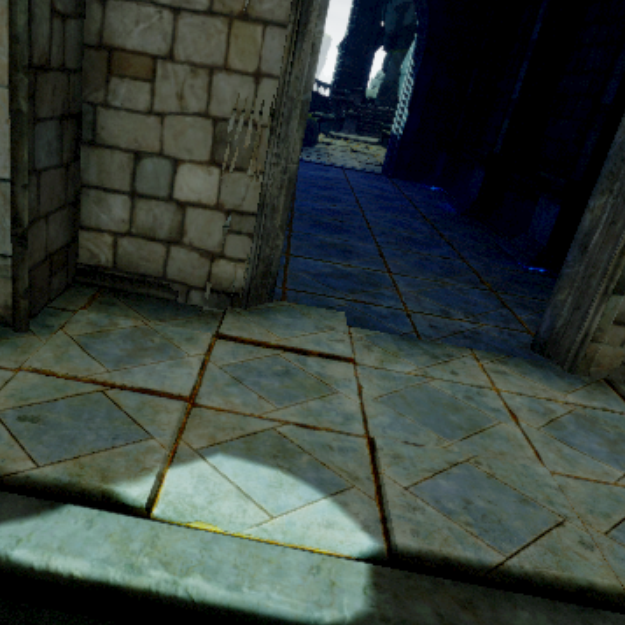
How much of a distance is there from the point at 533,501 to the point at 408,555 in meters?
0.94

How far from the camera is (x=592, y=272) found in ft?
15.8

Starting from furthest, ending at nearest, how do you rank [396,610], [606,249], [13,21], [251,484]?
[606,249], [13,21], [251,484], [396,610]

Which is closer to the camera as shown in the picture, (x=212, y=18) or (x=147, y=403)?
(x=147, y=403)

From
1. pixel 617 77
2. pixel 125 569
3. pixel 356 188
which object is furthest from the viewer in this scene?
pixel 356 188

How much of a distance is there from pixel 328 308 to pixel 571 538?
9.24 ft

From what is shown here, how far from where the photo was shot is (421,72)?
47.0 feet

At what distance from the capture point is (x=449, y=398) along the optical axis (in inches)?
162

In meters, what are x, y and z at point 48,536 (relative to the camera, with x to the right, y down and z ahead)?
(-1.10, 0.93, 2.17)

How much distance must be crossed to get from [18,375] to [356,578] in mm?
2187

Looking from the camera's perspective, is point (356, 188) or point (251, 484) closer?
point (251, 484)

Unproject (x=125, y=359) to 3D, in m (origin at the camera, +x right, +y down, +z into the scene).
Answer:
(-1.24, 0.31, 3.53)

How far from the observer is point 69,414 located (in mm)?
2887

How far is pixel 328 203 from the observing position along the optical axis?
10.1 meters

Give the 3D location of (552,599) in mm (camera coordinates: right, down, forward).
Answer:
(1016, 1246, 2544)

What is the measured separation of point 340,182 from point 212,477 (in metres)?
10.7

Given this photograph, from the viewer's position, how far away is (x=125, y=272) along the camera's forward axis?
462 cm

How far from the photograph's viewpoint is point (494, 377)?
182 inches

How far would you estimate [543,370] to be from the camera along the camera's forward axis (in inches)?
195

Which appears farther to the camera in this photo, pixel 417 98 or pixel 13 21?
pixel 417 98

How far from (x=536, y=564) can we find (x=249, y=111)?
3383 millimetres

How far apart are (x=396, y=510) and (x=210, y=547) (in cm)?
94

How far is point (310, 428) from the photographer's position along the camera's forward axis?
3351mm
